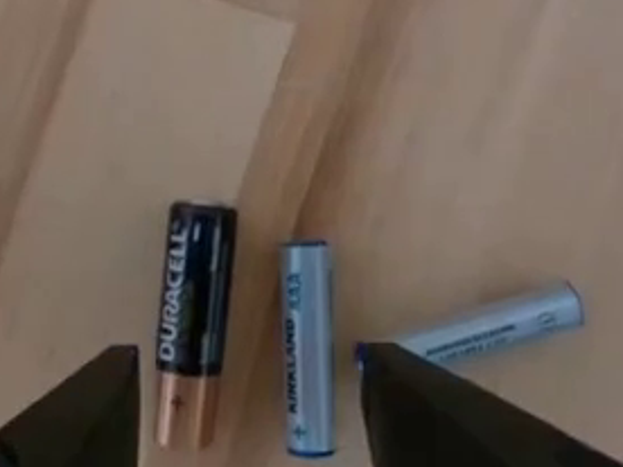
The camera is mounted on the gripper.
Work out how far pixel 387,219 is from the camera's viewpoint. No need to be exact. Reply in plain English.
Answer:
The depth at pixel 387,219 is 15 centimetres.
Kindly provide the distance between pixel 346,441 and pixel 233,260. No need to be exact. Reply in plain English.
Answer:
In the real scene, pixel 346,441 and pixel 233,260 are separated by 4 centimetres, point to point.
For this image, determine the depth of pixel 585,341. No need to be exact. Reply in plain English.
Answer:
Pixel 585,341 is at a depth of 16 centimetres.
Estimate the distance between the camera and pixel 233,260. No need to be exact. Reply in plain English.
Answer:
In camera coordinates, pixel 233,260 has a depth of 14 centimetres.
Compute the depth of pixel 346,441 in camera coordinates. No need to be exact. Reply in plain English.
Answer:
By my estimate, pixel 346,441 is 15 centimetres from the camera.
How far off is pixel 202,407 from whoever took this picture? No need to be exact. Reply in plain English.
Answer:
Pixel 202,407 appears at a camera distance of 14 centimetres.
What depth does the camera see pixel 177,64 at? No need to be exact. Reply in plain English.
Answer:
Along the camera's viewing axis, pixel 177,64 is 15 centimetres out.
